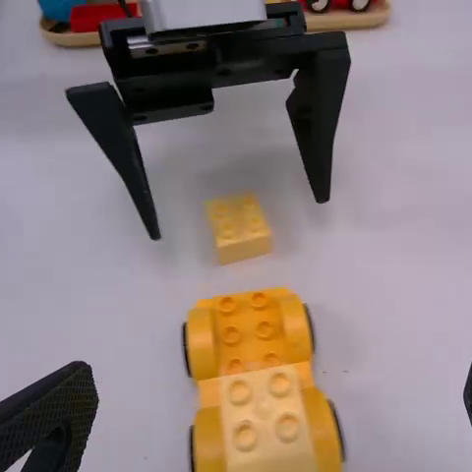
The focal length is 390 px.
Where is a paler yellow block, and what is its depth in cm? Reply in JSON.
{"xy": [237, 218], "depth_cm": 23.6}
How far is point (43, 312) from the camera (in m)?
0.21
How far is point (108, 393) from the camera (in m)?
0.19
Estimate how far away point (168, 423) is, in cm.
18.0
